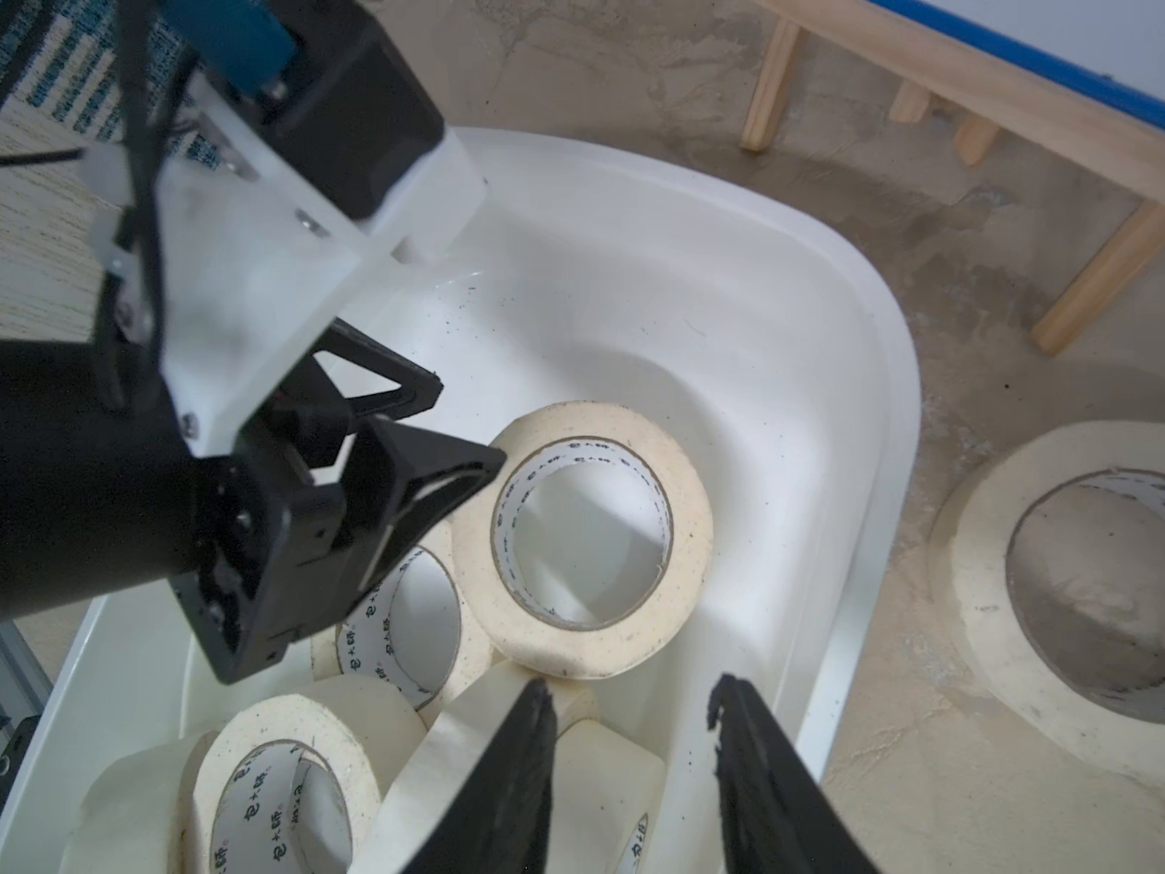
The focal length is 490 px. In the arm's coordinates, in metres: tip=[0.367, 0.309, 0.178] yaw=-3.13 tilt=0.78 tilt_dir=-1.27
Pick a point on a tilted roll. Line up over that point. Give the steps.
Tilted roll: pixel (596, 426)
Where the gripper would land: (728, 633)
Gap right in the image ≈ -0.051 m
Gap up in the image ≈ 0.088 m
Image right, in the arm's axes = (cos(yaw), sin(yaw)) = (cos(-3.13), sin(-3.13)) = (-1.000, -0.012)
Image up, in the arm's axes = (-sin(yaw), cos(yaw)) = (0.012, -1.000)
Move = gap right * image right + gap up * image up = -0.051 * (-1.000, -0.012) + 0.088 * (0.012, -1.000) = (0.052, -0.087) m
Goal = tip + move = (0.367, 0.309) + (0.052, -0.087) = (0.419, 0.222) m
Distance to move = sqrt(0.052^2 + (-0.087)^2) = 0.101 m
Lined up already (within 0.02 m)? 0.101 >= 0.02, so no
